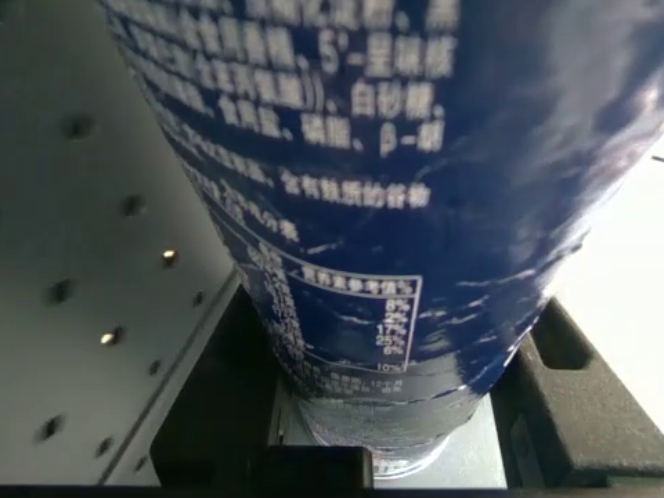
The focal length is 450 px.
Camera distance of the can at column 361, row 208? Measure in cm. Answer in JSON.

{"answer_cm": 4.3}

